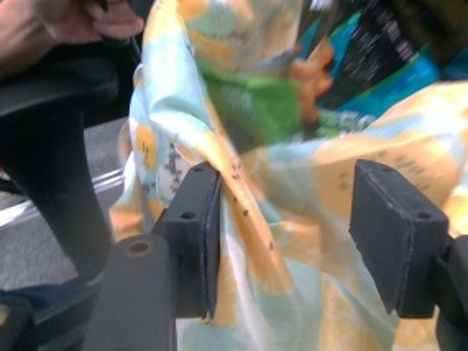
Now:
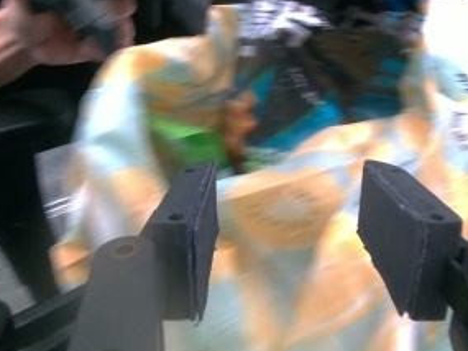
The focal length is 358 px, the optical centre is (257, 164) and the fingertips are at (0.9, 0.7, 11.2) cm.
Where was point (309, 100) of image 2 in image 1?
[402, 55]
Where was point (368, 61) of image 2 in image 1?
out of view
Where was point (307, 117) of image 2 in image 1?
[398, 75]
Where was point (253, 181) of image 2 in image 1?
[341, 146]
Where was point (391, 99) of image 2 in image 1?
out of view
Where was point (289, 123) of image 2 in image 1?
[375, 83]
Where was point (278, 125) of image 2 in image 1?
[361, 85]
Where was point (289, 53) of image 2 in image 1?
out of view
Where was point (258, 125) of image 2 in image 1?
[335, 85]
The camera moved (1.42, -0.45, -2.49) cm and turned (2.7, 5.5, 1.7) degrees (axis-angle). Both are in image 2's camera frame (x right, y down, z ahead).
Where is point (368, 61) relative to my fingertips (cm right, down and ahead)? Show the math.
In image 1: out of view, so can't triangulate
Depth ~ 17.8 cm
Right of the camera = (x - centre x) * depth / focal length = (368 - 257) * 17.8 / 358 = 5.5 cm
Down from the camera = (y - centre y) * depth / focal length = (61 - 164) * 17.8 / 358 = -5.1 cm
Offset = (right, down, depth) - fingertips = (5.5, -5.1, 17.8) - (0.9, 0.7, 11.2) = (4.6, -5.8, 6.6) cm
Between the fingers? no
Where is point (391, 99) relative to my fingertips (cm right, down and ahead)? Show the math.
In image 1: out of view, so can't triangulate
Depth ~ 18.3 cm
Right of the camera = (x - centre x) * depth / focal length = (391 - 257) * 18.3 / 358 = 6.8 cm
Down from the camera = (y - centre y) * depth / focal length = (99 - 164) * 18.3 / 358 = -3.3 cm
Offset = (right, down, depth) - fingertips = (6.8, -3.3, 18.3) - (0.9, 0.7, 11.2) = (5.9, -4.0, 7.1) cm
Between the fingers? no
